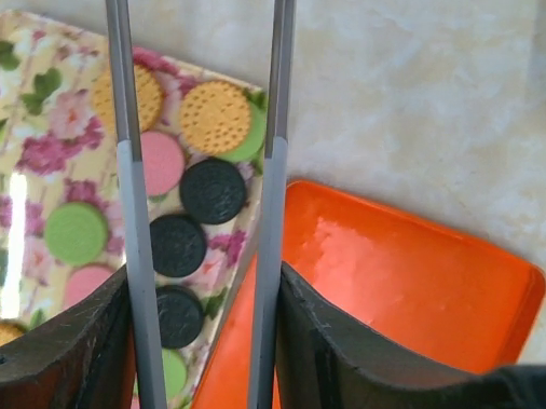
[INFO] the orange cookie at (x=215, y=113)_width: 4.6 centimetres
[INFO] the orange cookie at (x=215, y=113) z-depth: 30.8 centimetres
